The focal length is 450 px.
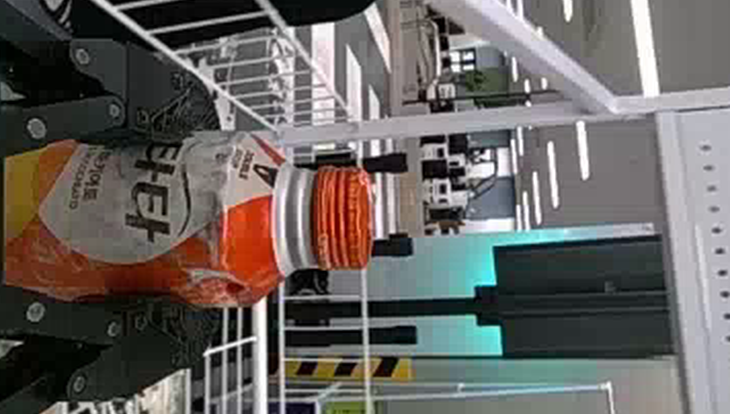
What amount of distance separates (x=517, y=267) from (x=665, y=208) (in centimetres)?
97.3

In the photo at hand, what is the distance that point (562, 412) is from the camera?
1.757m

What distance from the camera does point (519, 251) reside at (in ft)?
4.229

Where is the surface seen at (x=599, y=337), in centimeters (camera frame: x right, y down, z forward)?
(63.7, 35.3, 117.2)

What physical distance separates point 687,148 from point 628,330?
3.300 feet

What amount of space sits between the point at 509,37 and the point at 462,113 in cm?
14.8

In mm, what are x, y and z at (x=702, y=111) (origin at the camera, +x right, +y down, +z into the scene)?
(264, -75, 340)

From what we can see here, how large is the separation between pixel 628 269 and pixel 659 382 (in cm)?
87.8

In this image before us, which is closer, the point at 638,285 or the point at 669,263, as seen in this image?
the point at 669,263

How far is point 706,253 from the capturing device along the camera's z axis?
32.6 centimetres

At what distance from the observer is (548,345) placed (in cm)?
121.1

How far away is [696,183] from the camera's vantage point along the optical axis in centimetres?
33.4

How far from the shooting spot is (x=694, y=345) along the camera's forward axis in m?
0.318

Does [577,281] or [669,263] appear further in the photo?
[577,281]

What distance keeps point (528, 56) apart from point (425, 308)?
1.089 m

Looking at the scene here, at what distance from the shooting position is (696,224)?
330mm

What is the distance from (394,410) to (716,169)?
1.819 m

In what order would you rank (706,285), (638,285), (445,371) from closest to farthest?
(706,285)
(638,285)
(445,371)

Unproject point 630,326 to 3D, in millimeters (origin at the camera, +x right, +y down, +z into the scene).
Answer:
(710, 321, 1154)

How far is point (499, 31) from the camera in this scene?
0.757 feet

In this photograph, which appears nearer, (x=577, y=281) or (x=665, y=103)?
(x=665, y=103)

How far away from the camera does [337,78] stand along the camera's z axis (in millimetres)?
4064

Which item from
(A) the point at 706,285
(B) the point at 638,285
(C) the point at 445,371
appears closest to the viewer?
(A) the point at 706,285
